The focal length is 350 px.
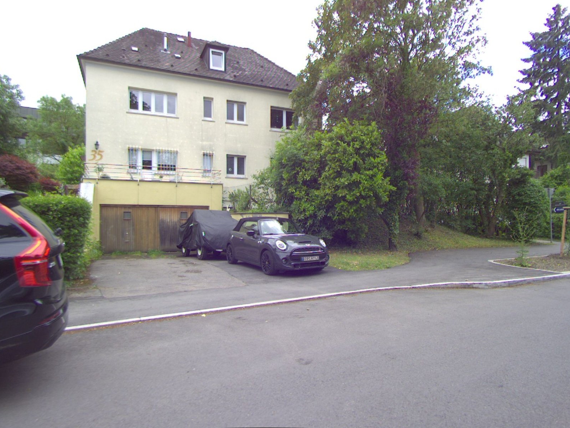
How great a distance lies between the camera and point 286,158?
1261cm

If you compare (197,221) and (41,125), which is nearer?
(197,221)

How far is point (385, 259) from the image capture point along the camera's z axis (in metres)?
10.7

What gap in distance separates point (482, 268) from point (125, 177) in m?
15.5

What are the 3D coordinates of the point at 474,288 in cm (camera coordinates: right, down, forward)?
(391, 149, 746)

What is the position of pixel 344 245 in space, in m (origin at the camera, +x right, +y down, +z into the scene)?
(2.23, 1.13, 13.35)

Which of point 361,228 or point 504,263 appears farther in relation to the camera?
point 361,228

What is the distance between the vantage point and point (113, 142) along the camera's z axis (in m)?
16.9

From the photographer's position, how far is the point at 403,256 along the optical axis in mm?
11685

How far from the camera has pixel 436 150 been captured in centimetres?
2252

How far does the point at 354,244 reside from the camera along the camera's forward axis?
538 inches

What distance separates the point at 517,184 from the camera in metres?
19.7

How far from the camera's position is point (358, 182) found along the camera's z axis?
38.3ft

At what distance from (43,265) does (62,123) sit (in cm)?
4541

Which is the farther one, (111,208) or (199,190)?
(199,190)

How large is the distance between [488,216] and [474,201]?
1.07 meters

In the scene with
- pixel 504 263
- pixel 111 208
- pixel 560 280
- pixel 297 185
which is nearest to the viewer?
pixel 560 280

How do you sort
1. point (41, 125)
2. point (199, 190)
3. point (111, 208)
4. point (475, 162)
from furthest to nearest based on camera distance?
point (41, 125)
point (475, 162)
point (199, 190)
point (111, 208)

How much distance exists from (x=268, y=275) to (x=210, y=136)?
12.6 m

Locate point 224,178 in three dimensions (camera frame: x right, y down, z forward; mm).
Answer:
(-3358, -1883, 19341)

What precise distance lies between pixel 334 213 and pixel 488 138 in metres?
12.9

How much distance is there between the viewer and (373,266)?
953 cm

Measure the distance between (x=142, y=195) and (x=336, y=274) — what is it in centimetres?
1052
